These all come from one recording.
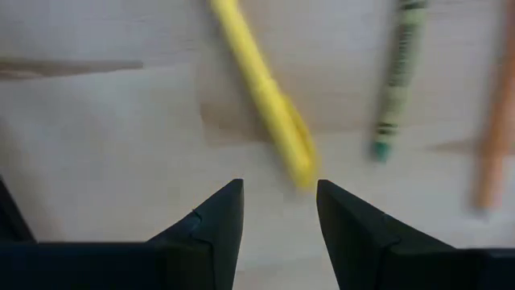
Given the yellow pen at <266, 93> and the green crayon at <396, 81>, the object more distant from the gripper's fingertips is the green crayon.
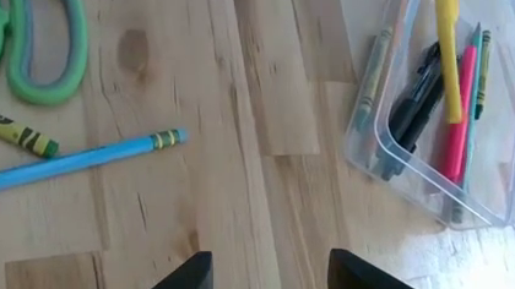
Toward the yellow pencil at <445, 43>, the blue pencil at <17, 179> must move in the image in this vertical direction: up.
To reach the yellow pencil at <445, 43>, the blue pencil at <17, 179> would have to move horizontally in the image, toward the right.
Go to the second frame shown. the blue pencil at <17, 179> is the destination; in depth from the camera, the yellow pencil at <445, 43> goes closer
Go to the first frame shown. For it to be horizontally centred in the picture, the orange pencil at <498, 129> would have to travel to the left.
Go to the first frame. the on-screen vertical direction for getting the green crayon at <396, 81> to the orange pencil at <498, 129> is down
